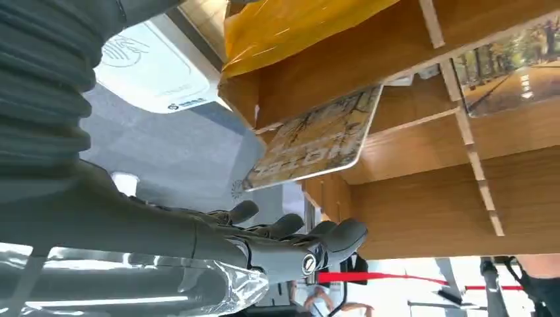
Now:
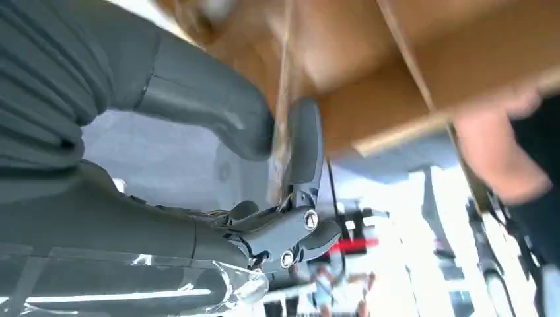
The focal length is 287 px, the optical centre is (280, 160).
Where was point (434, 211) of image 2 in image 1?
hidden
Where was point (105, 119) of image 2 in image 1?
[130, 119]
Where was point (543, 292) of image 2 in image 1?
out of view
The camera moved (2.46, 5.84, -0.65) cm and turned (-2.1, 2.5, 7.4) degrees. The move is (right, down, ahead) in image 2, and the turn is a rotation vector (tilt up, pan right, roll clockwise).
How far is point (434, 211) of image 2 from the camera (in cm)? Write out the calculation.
In image 1: hidden, so can't triangulate
Estimated depth ~ 307.4 cm
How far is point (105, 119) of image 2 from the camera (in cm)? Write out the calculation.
In image 1: (130, 119)
Lens distortion: small
Corrected for the turn = (130, 119) rotated by (2.1, -2.5, -7.4) degrees = (108, 128)
Disparity in y = 128 - 119 = 9 px, too small to triangulate
Estimated depth ~ 169.3 cm
